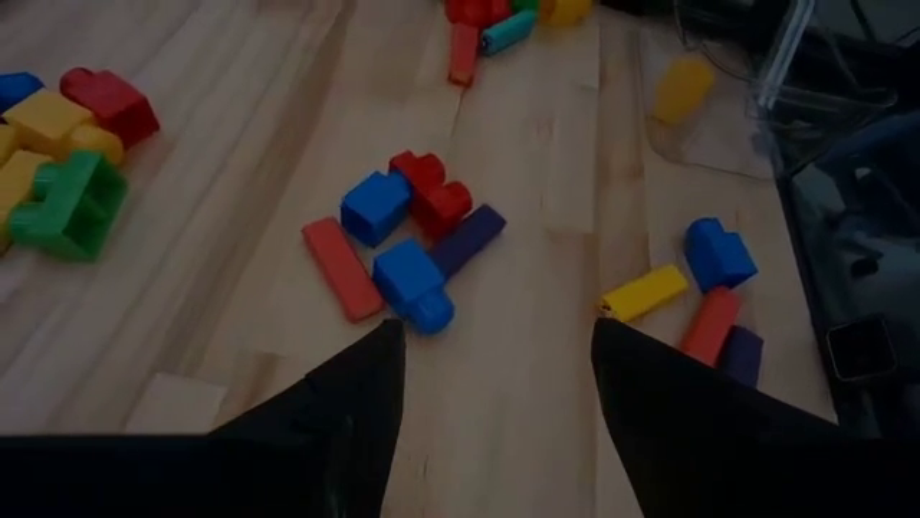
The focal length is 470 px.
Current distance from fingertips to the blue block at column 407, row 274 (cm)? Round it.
20 cm.

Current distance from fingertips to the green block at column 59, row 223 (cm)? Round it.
30 cm.

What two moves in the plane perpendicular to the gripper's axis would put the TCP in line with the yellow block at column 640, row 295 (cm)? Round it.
Right 12 cm; down 9 cm.

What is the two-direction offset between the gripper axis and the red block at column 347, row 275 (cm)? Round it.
Left 9 cm; down 6 cm.

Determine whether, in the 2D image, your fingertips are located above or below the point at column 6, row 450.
Above.

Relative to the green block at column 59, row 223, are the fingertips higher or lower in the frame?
Lower.

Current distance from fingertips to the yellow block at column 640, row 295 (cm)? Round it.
27 cm.

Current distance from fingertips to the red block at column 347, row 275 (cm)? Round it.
22 cm.

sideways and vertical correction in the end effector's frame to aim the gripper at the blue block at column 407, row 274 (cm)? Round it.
Left 5 cm; down 5 cm.

